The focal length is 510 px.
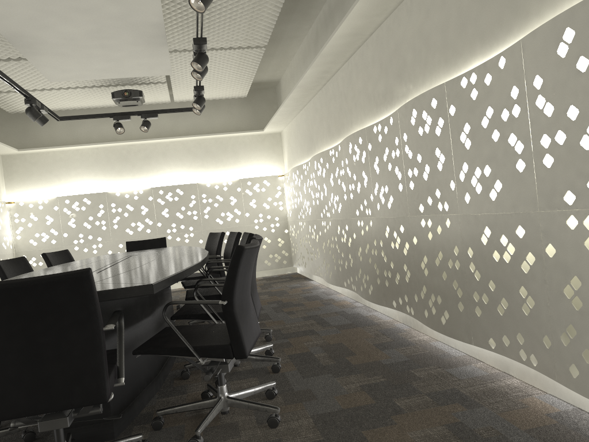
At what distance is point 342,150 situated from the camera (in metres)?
4.29

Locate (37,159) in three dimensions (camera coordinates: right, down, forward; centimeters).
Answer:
(-338, -81, 670)

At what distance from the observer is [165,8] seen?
12.5ft

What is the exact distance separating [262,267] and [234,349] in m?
5.11

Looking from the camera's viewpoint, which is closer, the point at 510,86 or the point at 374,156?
the point at 510,86

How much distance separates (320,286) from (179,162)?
2.79m

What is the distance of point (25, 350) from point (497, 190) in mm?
1871

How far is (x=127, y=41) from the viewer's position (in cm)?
349

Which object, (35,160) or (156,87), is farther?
(35,160)

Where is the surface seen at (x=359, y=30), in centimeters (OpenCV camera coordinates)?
(43, -128, 342)

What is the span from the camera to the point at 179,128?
23.1ft

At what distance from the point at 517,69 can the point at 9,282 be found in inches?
76.1

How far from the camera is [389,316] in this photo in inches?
151

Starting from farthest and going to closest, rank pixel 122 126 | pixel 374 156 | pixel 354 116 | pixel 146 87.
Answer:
pixel 146 87 → pixel 122 126 → pixel 354 116 → pixel 374 156

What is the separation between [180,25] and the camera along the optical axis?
166 inches

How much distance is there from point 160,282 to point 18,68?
3.87 metres

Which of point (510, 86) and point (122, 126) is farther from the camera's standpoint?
point (122, 126)

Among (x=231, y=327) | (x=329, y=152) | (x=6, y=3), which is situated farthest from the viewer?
(x=329, y=152)

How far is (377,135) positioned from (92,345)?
241 centimetres

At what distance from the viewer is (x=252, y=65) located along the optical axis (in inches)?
217

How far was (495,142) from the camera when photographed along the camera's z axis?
2142 millimetres

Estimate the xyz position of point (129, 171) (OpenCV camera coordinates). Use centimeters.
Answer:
(-224, -68, 692)

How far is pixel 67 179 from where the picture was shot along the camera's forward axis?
677cm
